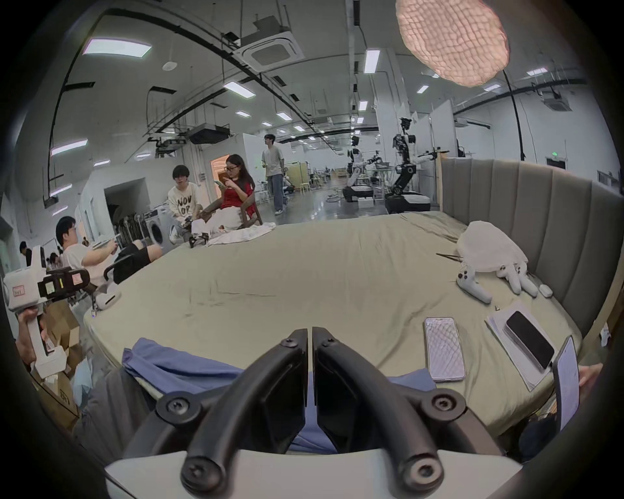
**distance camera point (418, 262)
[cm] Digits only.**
54.9

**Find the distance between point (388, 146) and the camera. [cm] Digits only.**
488.0

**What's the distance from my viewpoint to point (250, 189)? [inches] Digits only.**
68.9

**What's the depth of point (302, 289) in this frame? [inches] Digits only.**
20.6

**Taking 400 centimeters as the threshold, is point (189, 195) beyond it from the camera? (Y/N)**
N.

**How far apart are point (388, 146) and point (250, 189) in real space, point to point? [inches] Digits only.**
199.6

